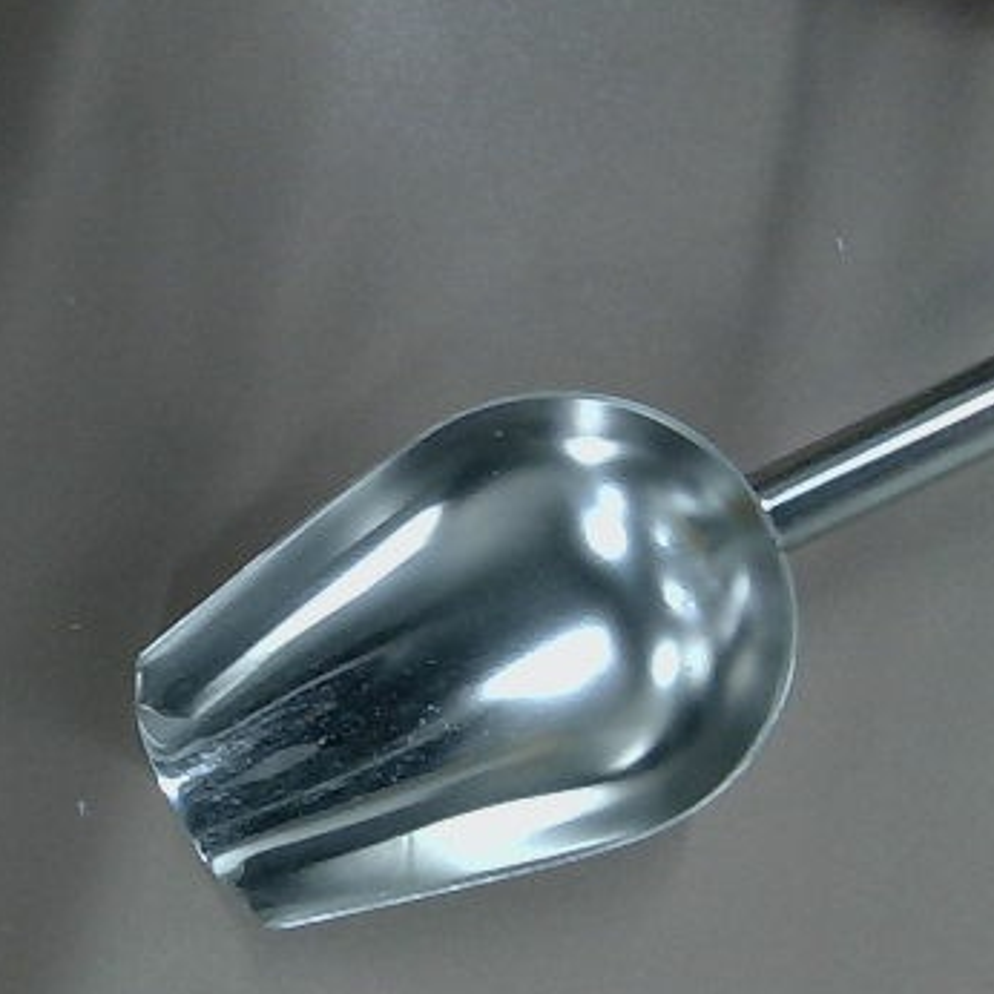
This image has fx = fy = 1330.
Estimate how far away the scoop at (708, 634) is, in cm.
27.7
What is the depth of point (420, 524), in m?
0.294
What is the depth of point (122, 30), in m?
0.312
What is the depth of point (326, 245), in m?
0.313
